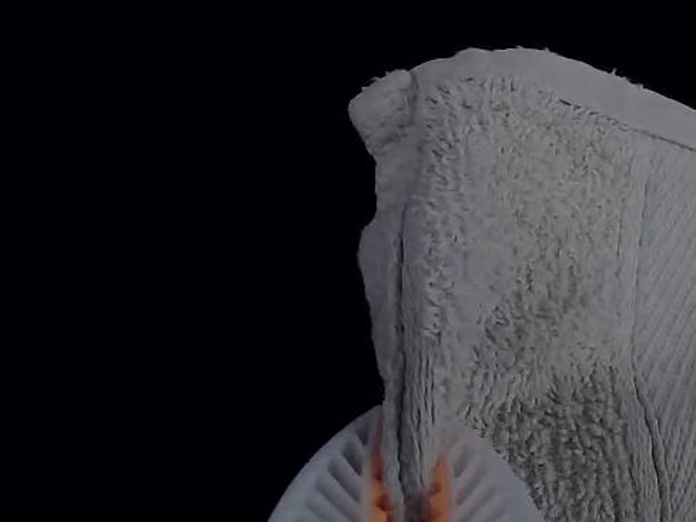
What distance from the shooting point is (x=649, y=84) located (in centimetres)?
25.7

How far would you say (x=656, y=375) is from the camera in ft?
0.498

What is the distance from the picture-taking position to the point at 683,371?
0.153 m

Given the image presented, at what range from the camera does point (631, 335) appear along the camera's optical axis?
15.3cm

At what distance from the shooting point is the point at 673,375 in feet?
0.500

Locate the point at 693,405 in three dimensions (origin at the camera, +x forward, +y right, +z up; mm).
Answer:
(151, 73, -30)

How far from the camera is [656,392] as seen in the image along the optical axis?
0.151m

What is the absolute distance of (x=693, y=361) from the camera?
0.154 meters

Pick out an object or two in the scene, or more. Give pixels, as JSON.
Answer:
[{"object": "towel", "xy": [518, 283]}]

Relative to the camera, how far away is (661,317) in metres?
0.154

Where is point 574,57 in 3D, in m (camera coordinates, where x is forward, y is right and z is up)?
(0.258, 0.078, 0.072)
